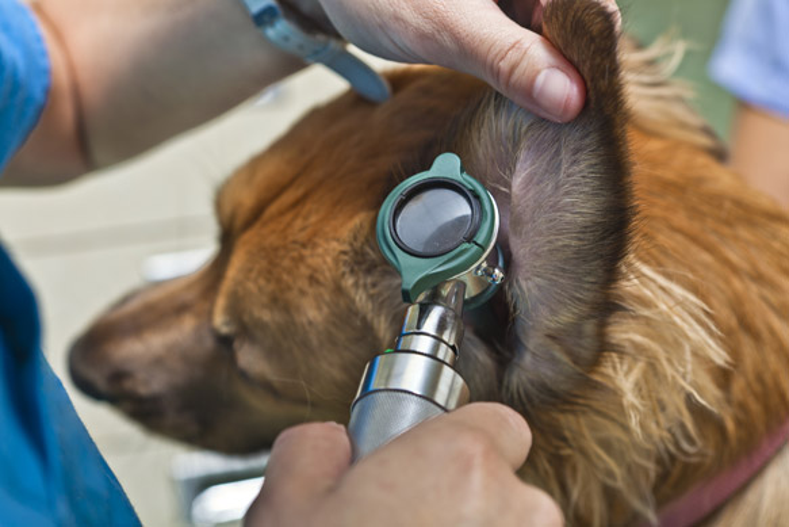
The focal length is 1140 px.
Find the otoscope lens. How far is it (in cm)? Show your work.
Pixel: (433, 221)
Edges: (397, 235), (472, 207)
Size in pixels = √((472 − 397)² + (235 − 207)²) = 80 px
Real size ≈ 2.3 cm
Distance = focal length × real size / size in pixels = 1140 × 2.3 / 80 = 32.8 cm
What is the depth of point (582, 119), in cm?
32.1
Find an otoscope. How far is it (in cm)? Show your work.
Pixel: (435, 294)
Edges: (367, 454), (459, 159)
Size in pixels = √((459 − 367)² + (454 − 159)²) = 309 px
Real size ≈ 8.8 cm
Distance = focal length × real size / size in pixels = 1140 × 8.8 / 309 = 32.5 cm
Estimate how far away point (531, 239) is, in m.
0.354
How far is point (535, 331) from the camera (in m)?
0.368
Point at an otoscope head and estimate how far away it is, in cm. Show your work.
Pixel: (441, 232)
Edges: (420, 174), (470, 306)
Size in pixels = √((470 − 420)² + (306 − 174)²) = 141 px
Real size ≈ 4.1 cm
Distance = focal length × real size / size in pixels = 1140 × 4.1 / 141 = 33.1 cm
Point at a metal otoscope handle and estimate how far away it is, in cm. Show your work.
Pixel: (412, 373)
Edges: (357, 459), (464, 283)
Size in pixels = √((464 − 357)² + (459 − 283)²) = 206 px
Real size ≈ 5.6 cm
Distance = focal length × real size / size in pixels = 1140 × 5.6 / 206 = 31.0 cm
